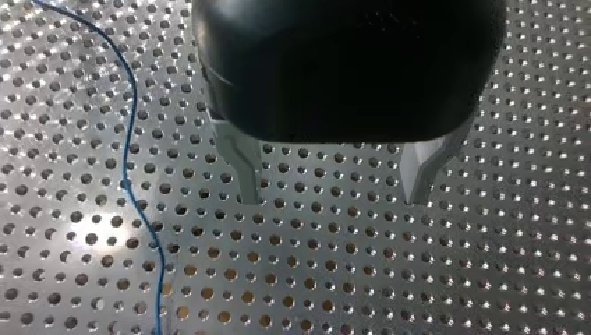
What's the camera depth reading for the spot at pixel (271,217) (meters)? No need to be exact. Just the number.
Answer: 0.31
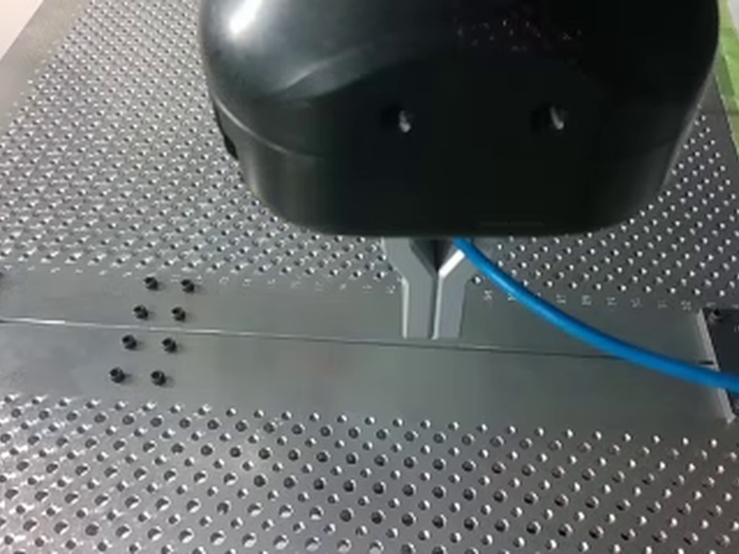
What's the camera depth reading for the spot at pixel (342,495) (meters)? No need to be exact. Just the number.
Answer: 0.46
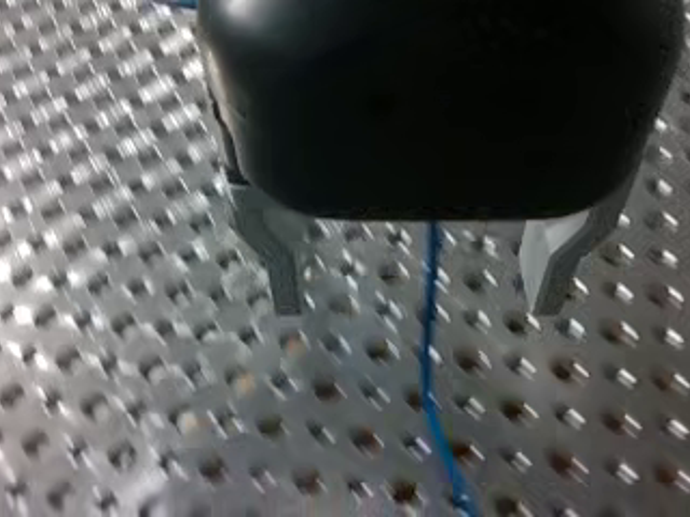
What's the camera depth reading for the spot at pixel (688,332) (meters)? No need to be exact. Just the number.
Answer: 0.20
